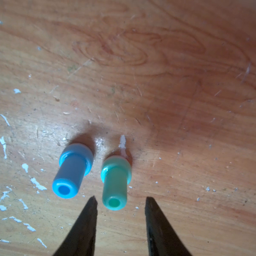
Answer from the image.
Which way to the blue stamp at pixel column 74, row 172 from the tool tip, left or right?
=> Left.
Along the tool's pointing axis, how far past the tip is the blue stamp at pixel column 74, row 172?
=> 1.0 cm.
how far is the green stamp at pixel column 116, row 183 in front of gripper along the direction its pointing
=> 1.1 cm.
